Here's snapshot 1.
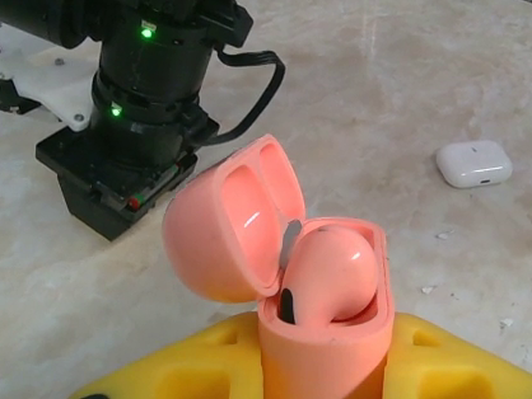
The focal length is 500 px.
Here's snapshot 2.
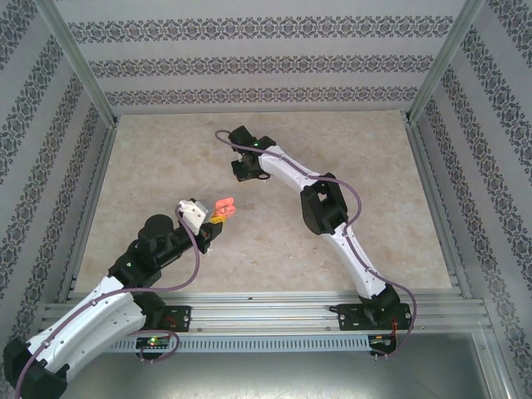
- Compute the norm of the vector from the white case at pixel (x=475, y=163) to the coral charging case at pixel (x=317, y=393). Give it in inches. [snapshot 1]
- ~14.5 in
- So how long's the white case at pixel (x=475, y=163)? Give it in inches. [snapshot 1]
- ~2.3 in
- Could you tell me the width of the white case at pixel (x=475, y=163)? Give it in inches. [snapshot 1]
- ~1.6 in
